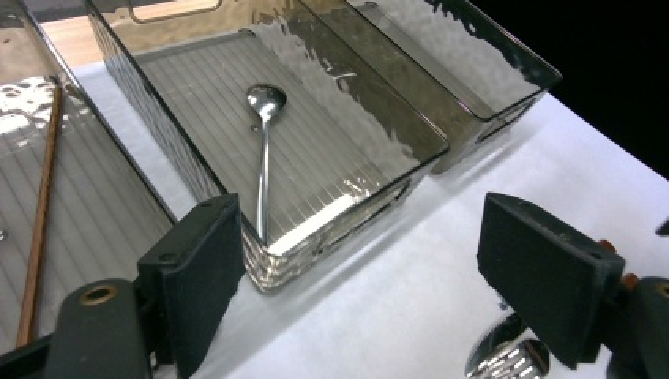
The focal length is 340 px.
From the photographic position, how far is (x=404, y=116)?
10.30 inches

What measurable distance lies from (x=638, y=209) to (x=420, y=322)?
0.309 metres

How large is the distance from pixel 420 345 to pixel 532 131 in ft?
0.980

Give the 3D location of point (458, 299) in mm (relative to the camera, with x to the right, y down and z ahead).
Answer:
(97, 85, 263)

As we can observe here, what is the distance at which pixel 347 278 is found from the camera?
0.250 m

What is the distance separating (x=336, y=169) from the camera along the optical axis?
0.984 feet

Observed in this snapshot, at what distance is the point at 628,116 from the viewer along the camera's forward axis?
0.510 m

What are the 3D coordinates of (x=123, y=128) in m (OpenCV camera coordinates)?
(-0.167, -0.048, 0.271)

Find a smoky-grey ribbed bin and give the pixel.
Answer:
(411, 169)

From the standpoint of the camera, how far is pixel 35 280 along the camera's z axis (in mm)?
199

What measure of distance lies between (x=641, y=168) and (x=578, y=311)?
18.63 inches

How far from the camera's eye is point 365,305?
0.242 m

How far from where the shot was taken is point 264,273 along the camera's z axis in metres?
0.196

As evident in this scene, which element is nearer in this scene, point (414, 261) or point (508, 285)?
point (508, 285)

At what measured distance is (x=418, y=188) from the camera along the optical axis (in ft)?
1.029

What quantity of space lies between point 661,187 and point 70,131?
60.4cm

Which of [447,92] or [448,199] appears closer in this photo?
[447,92]

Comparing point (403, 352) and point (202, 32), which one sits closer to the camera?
point (403, 352)
